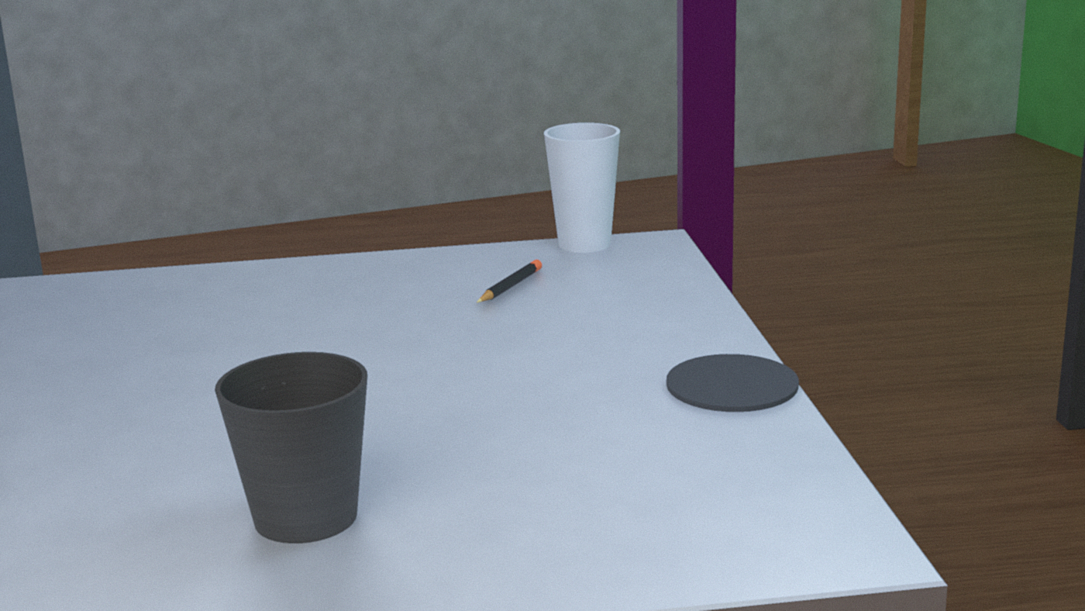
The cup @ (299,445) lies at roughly 78.8 cm from the camera.
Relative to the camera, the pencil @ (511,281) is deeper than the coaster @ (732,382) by 20.2 cm.
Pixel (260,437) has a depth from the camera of 78.6 cm.
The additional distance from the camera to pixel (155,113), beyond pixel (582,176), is 245.3 cm.
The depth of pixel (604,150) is 124.9 cm.
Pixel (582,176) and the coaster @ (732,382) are 31.9 cm apart.
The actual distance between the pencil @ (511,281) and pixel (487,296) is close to 3.7 cm.
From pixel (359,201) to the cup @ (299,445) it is 320.8 cm.
